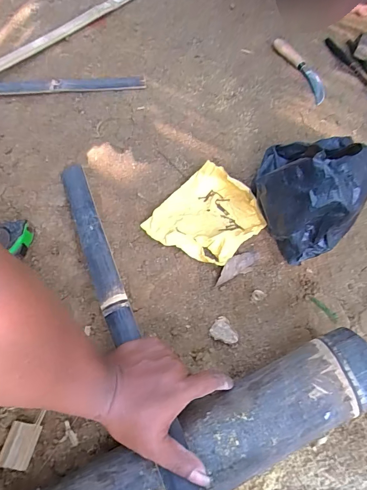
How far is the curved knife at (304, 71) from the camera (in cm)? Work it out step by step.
Edge pixels: (276, 38), (323, 100)
True size across the view ≈ 16.6 cm
Apparent size = sqrt((323 - 276)^2 + (100 - 38)^2) = 78 px
Focal length ≈ 340 px
Depth = focal length * true size / apparent size = 340 * 16.6 / 78 = 72.4 cm
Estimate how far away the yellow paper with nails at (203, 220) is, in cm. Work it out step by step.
Edge pixels: (166, 246), (238, 180)
True size across the view ≈ 15.9 cm
Apparent size = sqrt((238 - 166)^2 + (246 - 180)^2) = 98 px
Depth = focal length * true size / apparent size = 340 * 15.9 / 98 = 55.2 cm
